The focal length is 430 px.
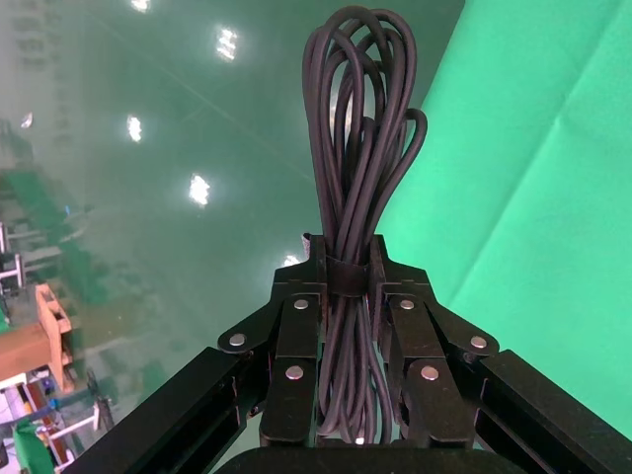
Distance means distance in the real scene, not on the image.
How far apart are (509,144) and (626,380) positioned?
0.739 ft

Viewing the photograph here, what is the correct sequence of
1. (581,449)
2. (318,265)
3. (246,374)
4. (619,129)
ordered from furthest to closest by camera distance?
(619,129) → (318,265) → (246,374) → (581,449)

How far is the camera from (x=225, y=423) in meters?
0.098

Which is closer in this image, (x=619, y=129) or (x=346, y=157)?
(x=346, y=157)

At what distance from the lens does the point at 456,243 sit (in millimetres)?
430

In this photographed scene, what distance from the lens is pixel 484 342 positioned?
10.7 cm

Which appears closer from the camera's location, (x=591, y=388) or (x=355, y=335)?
(x=355, y=335)

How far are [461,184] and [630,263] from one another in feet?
0.496

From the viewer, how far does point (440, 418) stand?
81 mm

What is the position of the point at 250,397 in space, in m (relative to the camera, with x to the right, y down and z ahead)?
(-0.016, 0.040, 0.107)

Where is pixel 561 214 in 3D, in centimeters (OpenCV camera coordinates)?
(20.6, -1.9, 35.6)

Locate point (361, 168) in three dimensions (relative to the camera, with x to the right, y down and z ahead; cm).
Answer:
(1.6, -2.3, 14.6)

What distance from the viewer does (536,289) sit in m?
0.388

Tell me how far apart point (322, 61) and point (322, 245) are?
63mm

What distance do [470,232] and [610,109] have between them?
153 millimetres

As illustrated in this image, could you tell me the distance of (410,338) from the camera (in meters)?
0.106

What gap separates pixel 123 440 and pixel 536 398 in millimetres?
82

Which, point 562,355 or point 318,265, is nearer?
point 318,265

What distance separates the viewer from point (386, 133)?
14.2 cm

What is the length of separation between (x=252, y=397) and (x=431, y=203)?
0.363 metres

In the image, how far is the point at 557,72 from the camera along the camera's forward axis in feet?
1.079

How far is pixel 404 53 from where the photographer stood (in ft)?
0.457

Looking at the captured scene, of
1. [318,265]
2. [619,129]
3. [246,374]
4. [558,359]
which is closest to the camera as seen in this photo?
[246,374]
